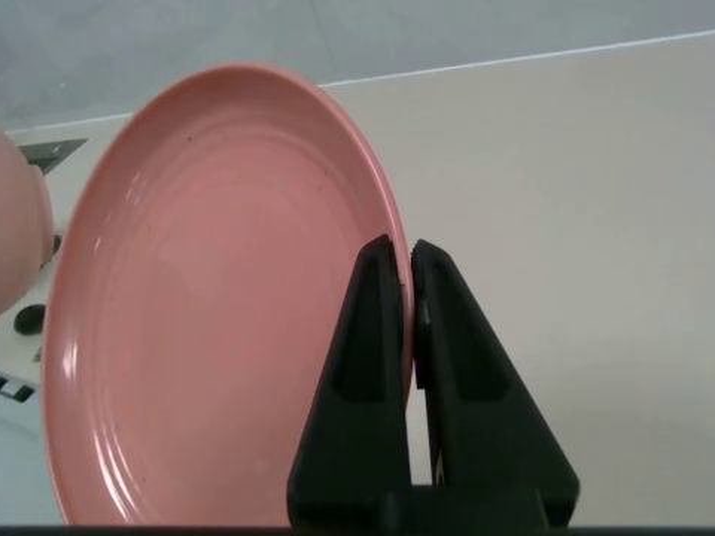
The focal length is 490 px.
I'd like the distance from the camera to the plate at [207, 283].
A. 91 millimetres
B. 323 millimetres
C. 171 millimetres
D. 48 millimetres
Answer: C.
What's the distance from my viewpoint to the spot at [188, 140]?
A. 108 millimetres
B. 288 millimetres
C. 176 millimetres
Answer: C.
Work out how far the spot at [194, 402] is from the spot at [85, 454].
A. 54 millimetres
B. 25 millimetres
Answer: A.
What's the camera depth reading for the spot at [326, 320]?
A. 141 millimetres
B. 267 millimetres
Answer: A.
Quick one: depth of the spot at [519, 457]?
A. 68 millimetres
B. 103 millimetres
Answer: A.
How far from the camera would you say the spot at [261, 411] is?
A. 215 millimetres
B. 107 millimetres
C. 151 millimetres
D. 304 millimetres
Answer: C.
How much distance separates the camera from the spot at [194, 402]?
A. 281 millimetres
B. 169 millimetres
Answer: B.
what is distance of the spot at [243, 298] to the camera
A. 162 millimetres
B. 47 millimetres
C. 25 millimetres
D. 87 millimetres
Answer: A.
